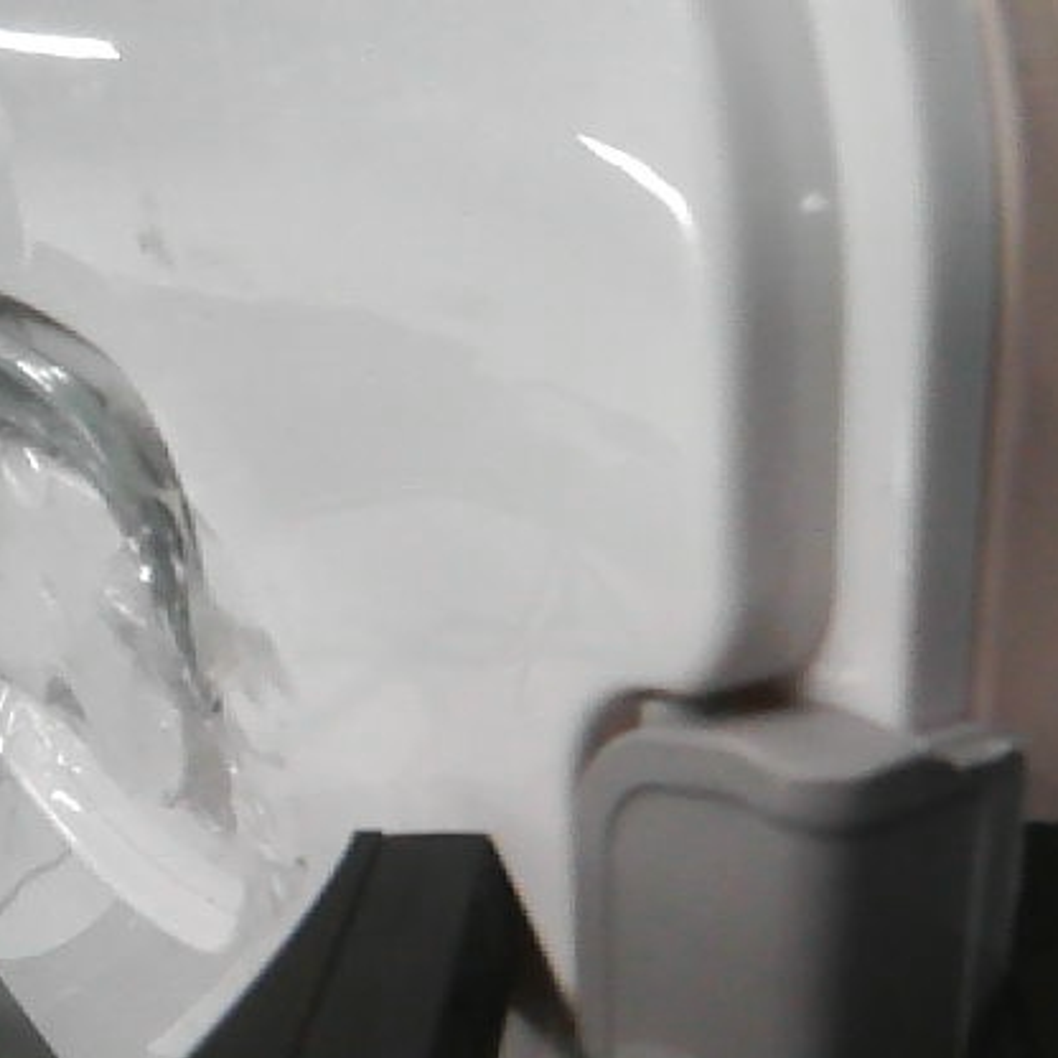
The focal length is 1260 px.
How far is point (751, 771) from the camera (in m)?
0.082
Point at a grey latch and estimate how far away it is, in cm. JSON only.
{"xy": [799, 871], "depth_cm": 8.1}
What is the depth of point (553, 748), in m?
0.104
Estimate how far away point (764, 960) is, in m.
0.085
